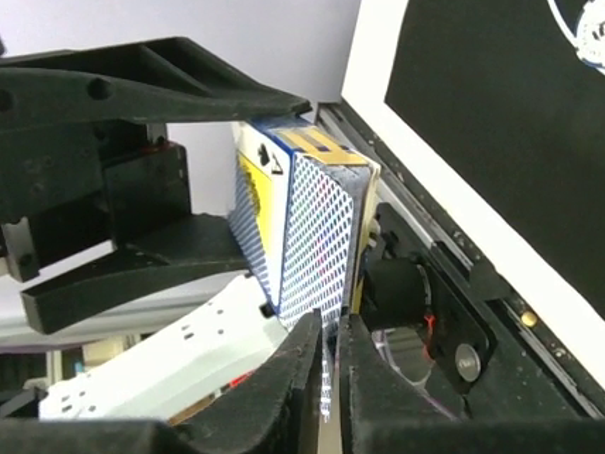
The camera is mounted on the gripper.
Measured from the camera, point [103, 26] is 57 cm away.
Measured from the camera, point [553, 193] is 35 cm away.
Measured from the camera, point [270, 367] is 10 cm away.
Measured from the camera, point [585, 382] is 34 cm away.
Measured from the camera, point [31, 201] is 24 cm away.
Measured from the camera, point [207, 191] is 72 cm away.
